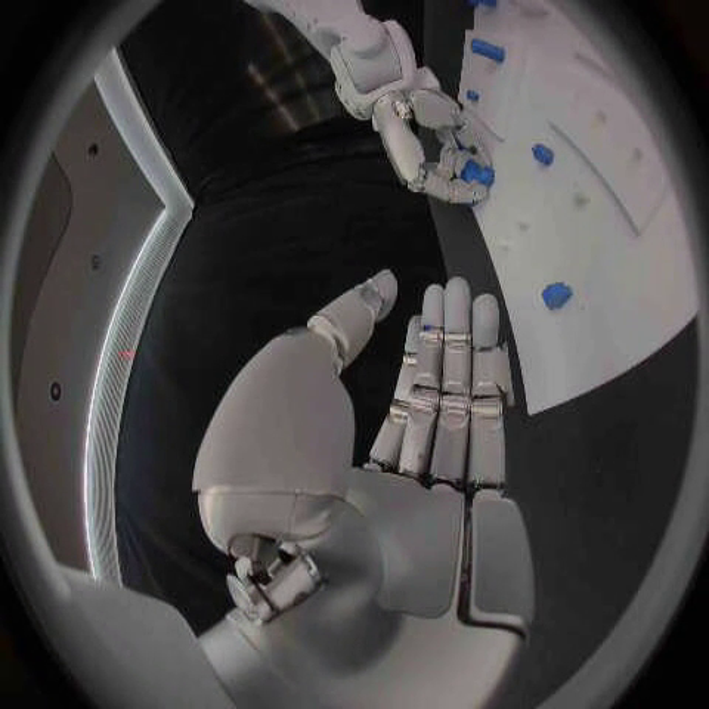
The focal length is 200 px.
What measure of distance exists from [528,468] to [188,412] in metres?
1.00

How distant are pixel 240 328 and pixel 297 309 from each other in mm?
258

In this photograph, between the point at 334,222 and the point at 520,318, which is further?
the point at 334,222

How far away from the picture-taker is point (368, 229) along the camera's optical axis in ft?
2.89

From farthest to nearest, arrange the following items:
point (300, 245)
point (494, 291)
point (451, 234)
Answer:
1. point (300, 245)
2. point (451, 234)
3. point (494, 291)

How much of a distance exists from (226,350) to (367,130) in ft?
4.42

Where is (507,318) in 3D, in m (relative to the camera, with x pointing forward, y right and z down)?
(0.226, 0.202, -0.041)

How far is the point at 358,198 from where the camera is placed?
0.97 meters

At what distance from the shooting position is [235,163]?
1.03m

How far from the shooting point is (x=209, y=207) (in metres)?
1.12

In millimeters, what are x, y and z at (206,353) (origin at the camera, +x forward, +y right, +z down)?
(717, -643, -8)

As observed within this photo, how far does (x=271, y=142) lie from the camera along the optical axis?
982 mm

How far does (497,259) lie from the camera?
0.735ft

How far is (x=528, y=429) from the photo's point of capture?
179mm

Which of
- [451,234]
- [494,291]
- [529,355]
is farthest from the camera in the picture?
[451,234]

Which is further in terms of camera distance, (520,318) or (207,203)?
(207,203)

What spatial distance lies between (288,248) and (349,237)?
0.953 feet

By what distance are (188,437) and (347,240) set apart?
957mm

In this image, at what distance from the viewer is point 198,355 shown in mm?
715

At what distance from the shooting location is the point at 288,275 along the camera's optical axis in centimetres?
82.1

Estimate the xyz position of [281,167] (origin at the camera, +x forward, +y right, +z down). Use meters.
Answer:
(1.135, -0.538, -1.068)

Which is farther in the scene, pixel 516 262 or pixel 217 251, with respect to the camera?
pixel 217 251

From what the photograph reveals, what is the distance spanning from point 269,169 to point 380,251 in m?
1.06
